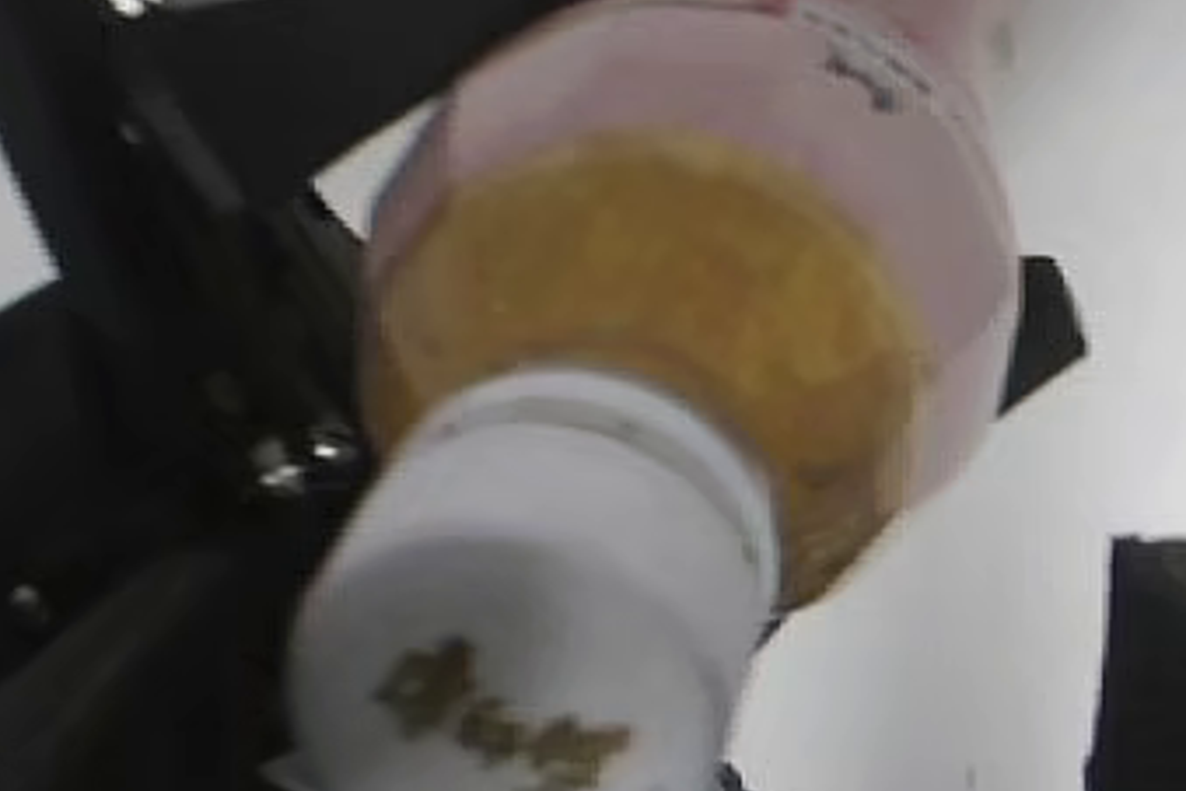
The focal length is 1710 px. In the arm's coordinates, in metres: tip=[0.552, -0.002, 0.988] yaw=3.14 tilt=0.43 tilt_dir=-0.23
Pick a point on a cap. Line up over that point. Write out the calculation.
Cap: pixel (526, 631)
Where the gripper would land: (677, 664)
Error right in the picture: about -0.009 m
Error up in the picture: about 0.003 m
Picture right, in the arm's axes = (cos(yaw), sin(yaw)) = (cos(3.14), sin(3.14)) = (-1.000, 0.002)
Picture up, in the arm's axes = (-sin(yaw), cos(yaw)) = (-0.002, -1.000)
Move = error right * picture right + error up * picture up = -0.009 * (-1.000, 0.002) + 0.003 * (-0.002, -1.000) = (0.009, -0.003) m
Goal = tip + move = (0.552, -0.002) + (0.009, -0.003) = (0.561, -0.005) m
Distance to move = sqrt(0.009^2 + (-0.003)^2) = 0.009 m
Already lined up (within 0.02 m)? 0.009 < 0.02, so yes
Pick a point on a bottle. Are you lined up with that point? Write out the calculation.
Bottle: pixel (697, 260)
Where the gripper would land: (677, 664)
Error right in the picture: about -0.012 m
Error up in the picture: about 0.019 m
Picture right, in the arm's axes = (cos(yaw), sin(yaw)) = (cos(3.14), sin(3.14)) = (-1.000, 0.002)
Picture up, in the arm's axes = (-sin(yaw), cos(yaw)) = (-0.002, -1.000)
Move = error right * picture right + error up * picture up = -0.012 * (-1.000, 0.002) + 0.019 * (-0.002, -1.000) = (0.012, -0.019) m
Goal = tip + move = (0.552, -0.002) + (0.012, -0.019) = (0.564, -0.021) m
Distance to move = sqrt(0.012^2 + (-0.019)^2) = 0.022 m
Lined up (within 0.02 m)? 0.022 >= 0.02, so no
